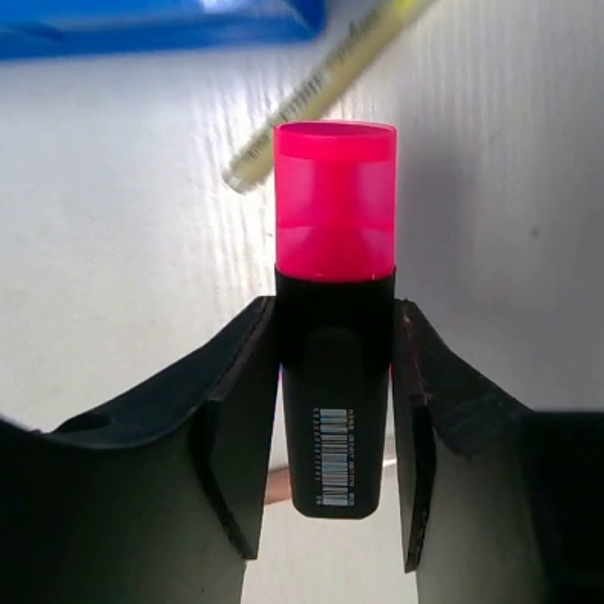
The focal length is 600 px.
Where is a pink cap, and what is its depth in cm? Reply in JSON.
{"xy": [333, 167], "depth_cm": 12.7}
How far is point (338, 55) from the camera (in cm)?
20.5
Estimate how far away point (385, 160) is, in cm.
13.0
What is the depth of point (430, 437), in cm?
7.4
